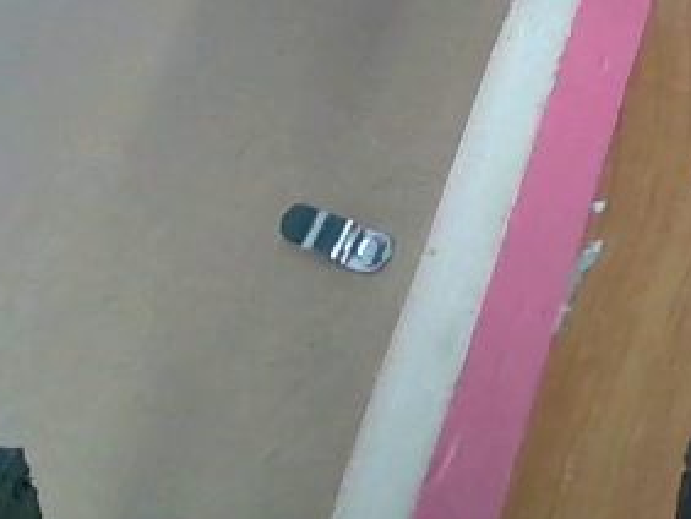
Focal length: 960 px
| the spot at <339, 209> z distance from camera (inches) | 7 |
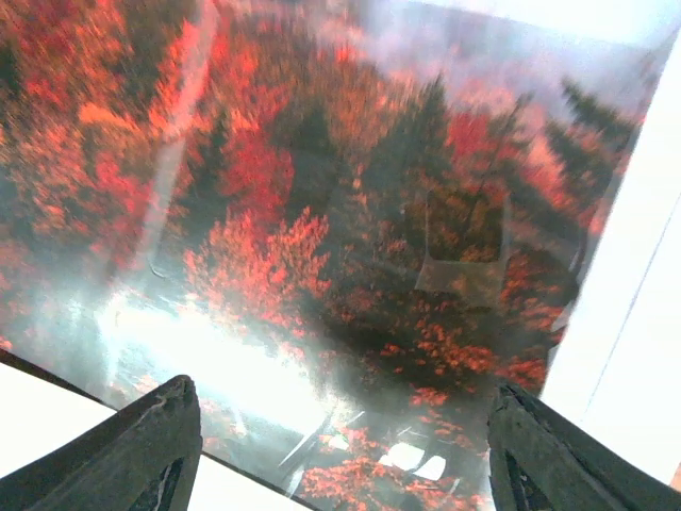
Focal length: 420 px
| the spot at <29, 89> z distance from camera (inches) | 6 |
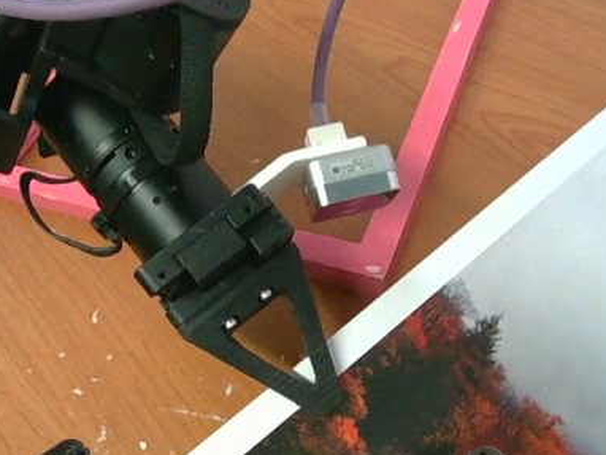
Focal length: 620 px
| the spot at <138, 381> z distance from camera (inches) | 14 |
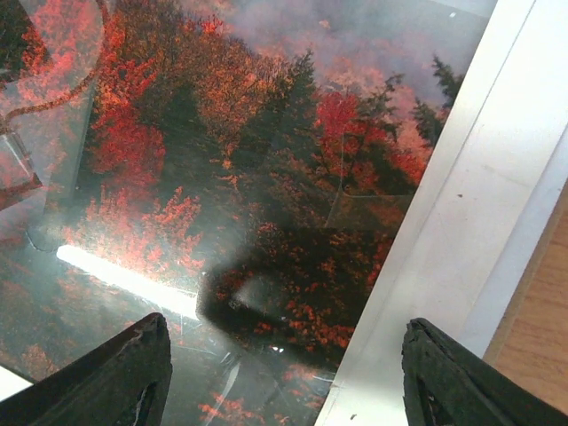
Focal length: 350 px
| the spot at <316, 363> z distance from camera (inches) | 4 |
